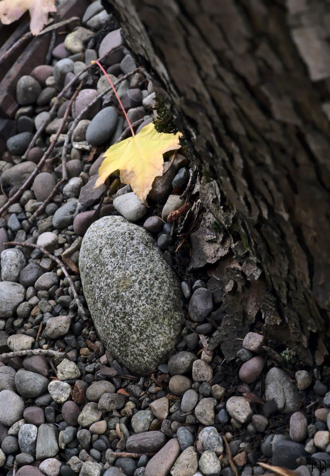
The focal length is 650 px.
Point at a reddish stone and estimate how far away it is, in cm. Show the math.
Position in the image: (110, 45)
Edges: (107, 64), (114, 30)
Span in the image = √((114 - 107)² + (64 - 30)²) = 35 px
True span ≈ 6.4 cm
Depth = focal length × true span / span in the image = 650 × 6.4 / 35 = 118.9 cm
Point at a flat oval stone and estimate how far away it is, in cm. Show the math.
Position in the image: (130, 293)
Edges: (104, 217), (154, 367)
Span in the image = √((154 - 104)² + (367 - 217)²) = 158 px
True span ≈ 20.9 cm
Depth = focal length × true span / span in the image = 650 × 20.9 / 158 = 86.0 cm
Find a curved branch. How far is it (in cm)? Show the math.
Position in the image: (60, 266)
Edges: (18, 241), (86, 318)
Span in the image = √((86 - 18)² + (318 - 241)²) = 103 px
True span ≈ 15.5 cm
Depth = focal length × true span / span in the image = 650 × 15.5 / 103 = 97.8 cm
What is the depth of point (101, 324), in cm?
87.7
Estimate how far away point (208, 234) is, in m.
0.865
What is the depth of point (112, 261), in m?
0.878
